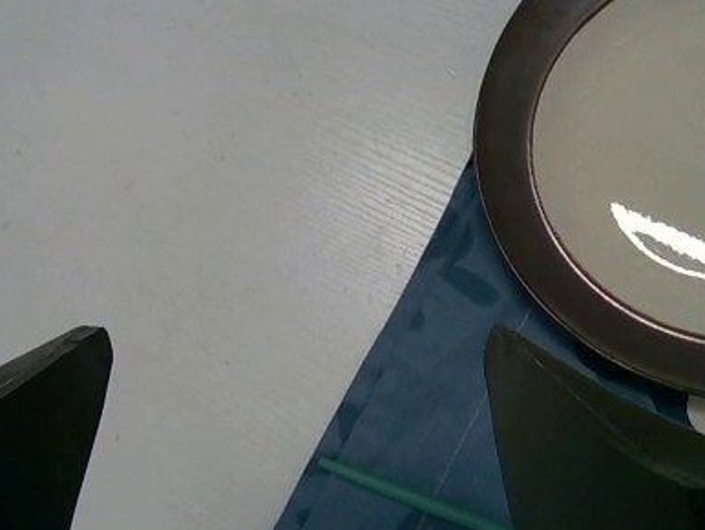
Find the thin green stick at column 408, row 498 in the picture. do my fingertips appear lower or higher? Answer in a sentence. In the picture, the fingertips appear higher than the thin green stick at column 408, row 498.
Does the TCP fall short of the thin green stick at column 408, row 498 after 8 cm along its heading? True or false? False.
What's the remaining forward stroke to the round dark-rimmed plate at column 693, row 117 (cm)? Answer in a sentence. The approach-axis offset between the TCP and the round dark-rimmed plate at column 693, row 117 is 17.3 cm.
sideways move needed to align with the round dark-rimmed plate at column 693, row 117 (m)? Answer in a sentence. The lateral shift required before the jaws line up with the round dark-rimmed plate at column 693, row 117 is 0.170 m right.
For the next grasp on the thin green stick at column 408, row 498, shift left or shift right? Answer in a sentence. From the hand's current position, the thin green stick at column 408, row 498 is to the right.
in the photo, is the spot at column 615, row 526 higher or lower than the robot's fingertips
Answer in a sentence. The spot at column 615, row 526 is lower in the photo.
